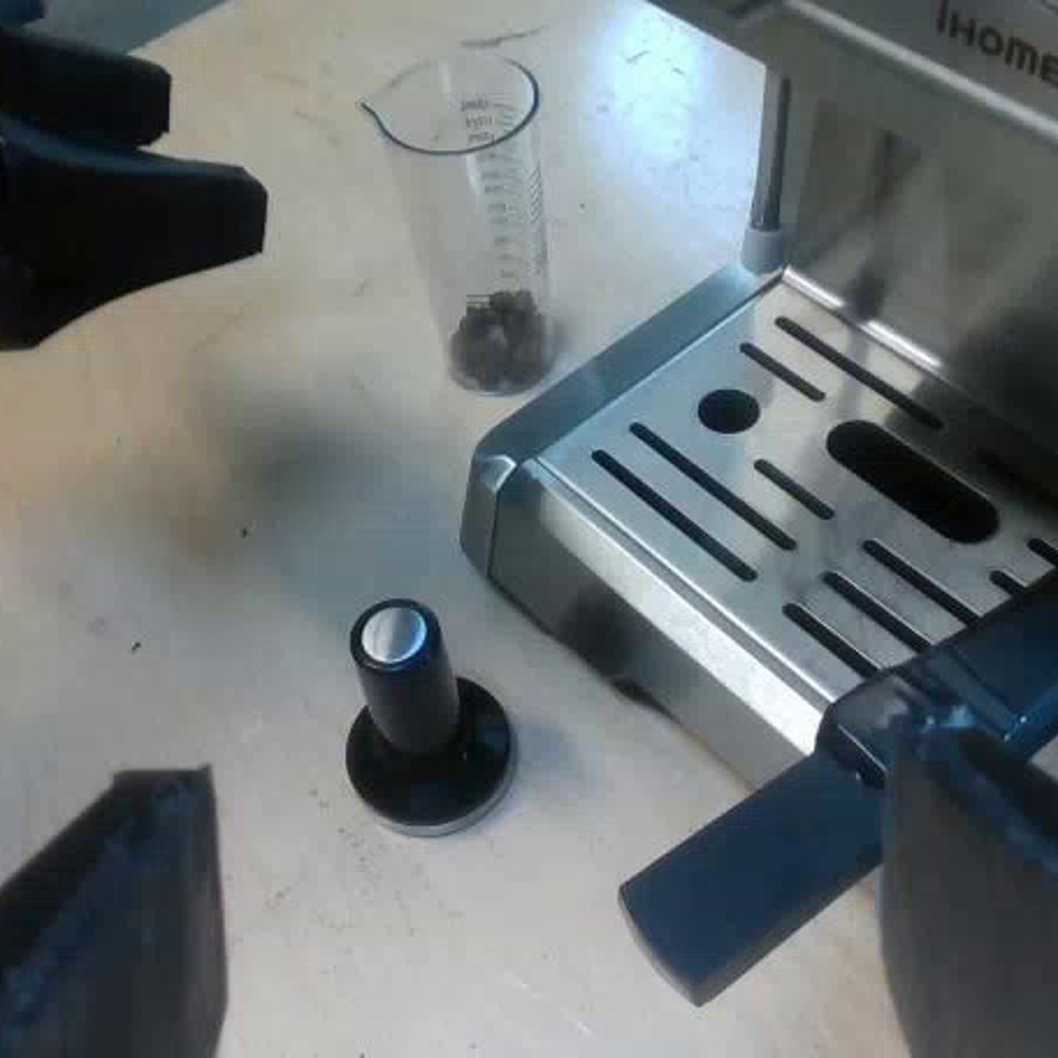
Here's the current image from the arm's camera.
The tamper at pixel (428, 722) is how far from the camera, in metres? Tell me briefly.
In camera coordinates, the tamper at pixel (428, 722) has a depth of 0.399 metres.
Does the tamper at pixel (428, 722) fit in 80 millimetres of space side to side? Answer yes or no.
yes
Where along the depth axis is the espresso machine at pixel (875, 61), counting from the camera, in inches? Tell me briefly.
From the viewpoint of this photo, the espresso machine at pixel (875, 61) is 9.1 inches away.
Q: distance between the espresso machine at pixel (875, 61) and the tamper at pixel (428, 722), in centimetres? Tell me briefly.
The espresso machine at pixel (875, 61) and the tamper at pixel (428, 722) are 22.8 centimetres apart.
